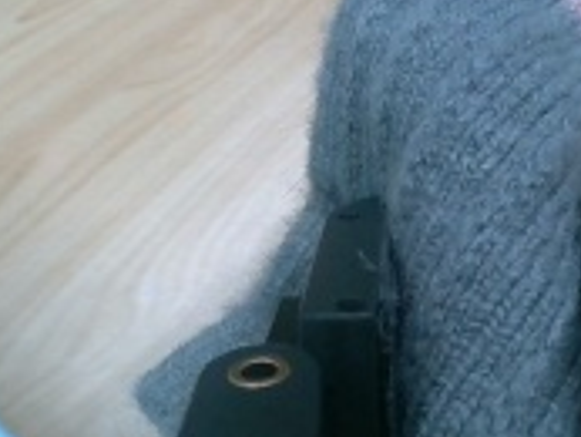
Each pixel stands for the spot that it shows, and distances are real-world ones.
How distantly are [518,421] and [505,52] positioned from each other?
0.163ft

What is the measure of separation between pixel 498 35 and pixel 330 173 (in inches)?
1.55

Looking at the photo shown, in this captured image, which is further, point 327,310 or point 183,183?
point 183,183

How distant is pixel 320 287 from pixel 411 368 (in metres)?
0.017

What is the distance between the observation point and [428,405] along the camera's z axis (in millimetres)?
88

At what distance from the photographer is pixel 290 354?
0.078m

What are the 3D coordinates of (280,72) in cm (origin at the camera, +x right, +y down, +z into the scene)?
(-0.3, -5.9, 30.6)

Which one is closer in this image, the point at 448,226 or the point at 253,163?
the point at 448,226

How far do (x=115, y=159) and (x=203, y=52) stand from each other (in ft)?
0.197

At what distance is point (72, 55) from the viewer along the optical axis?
324 millimetres

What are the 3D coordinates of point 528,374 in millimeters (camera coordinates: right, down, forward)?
(29, 19, 83)

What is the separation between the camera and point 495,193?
0.091 metres

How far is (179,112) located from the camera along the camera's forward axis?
0.300 metres

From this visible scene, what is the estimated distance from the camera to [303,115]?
29.3cm

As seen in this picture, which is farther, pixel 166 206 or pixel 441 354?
pixel 166 206

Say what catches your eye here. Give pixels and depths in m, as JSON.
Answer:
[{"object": "sock", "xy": [505, 253], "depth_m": 0.089}]

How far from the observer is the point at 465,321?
88mm

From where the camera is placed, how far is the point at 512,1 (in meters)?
0.101
